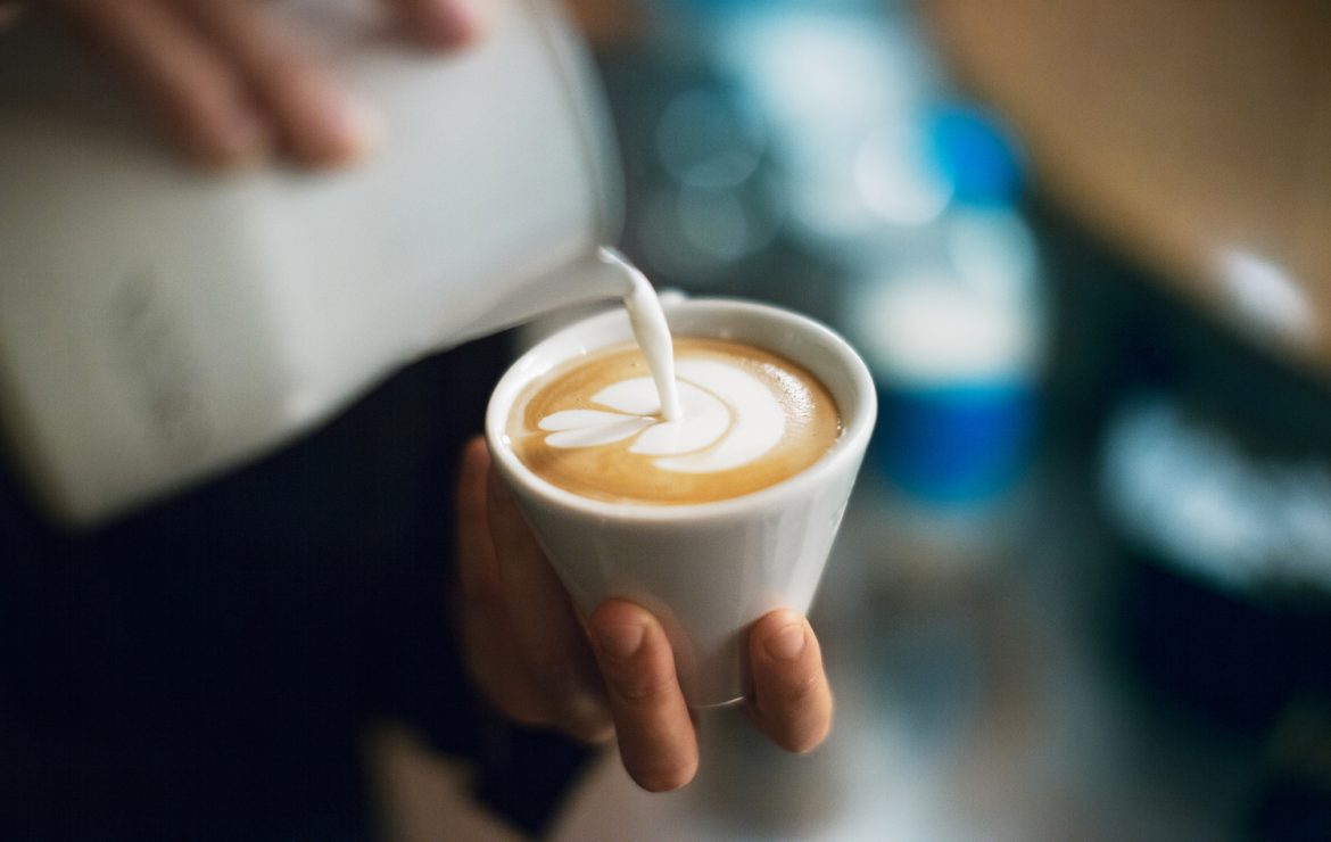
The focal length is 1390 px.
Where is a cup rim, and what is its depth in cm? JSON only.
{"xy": [681, 511], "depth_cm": 27.5}
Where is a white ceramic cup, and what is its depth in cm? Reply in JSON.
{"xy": [697, 538], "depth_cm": 27.6}
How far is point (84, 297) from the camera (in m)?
0.29
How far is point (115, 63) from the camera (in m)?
0.30
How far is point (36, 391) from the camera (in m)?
0.29
